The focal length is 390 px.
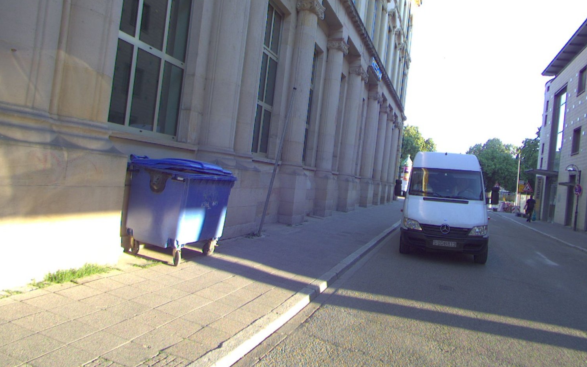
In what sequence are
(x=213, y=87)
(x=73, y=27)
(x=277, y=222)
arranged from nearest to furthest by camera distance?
(x=73, y=27), (x=213, y=87), (x=277, y=222)

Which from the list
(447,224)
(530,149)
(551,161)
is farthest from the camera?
(530,149)

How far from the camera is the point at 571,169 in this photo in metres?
20.8

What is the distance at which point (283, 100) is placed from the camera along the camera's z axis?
34.3ft

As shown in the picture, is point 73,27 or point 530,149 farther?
point 530,149

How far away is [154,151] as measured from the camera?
20.1 ft

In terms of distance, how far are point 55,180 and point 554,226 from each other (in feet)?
89.7

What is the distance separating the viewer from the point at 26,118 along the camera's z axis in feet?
12.5

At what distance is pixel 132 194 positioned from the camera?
215 inches

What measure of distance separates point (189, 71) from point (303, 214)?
5.39 metres

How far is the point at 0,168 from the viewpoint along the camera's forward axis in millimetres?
3634

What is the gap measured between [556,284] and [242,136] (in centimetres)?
658

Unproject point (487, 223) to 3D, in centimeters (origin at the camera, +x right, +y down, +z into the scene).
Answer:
(402, 81, 777)

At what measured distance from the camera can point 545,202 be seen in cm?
2823

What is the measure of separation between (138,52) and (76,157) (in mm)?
2339

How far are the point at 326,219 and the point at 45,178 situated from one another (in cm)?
941

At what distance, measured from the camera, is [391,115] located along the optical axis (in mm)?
26082

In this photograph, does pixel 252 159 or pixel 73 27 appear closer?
pixel 73 27

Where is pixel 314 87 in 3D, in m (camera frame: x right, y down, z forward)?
(0.73, -3.16, 13.15)

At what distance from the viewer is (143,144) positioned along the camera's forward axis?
5.89m

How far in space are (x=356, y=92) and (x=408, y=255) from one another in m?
8.97

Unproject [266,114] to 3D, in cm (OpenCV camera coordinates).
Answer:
(-69, -179, 1044)

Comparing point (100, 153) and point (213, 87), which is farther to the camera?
point (213, 87)
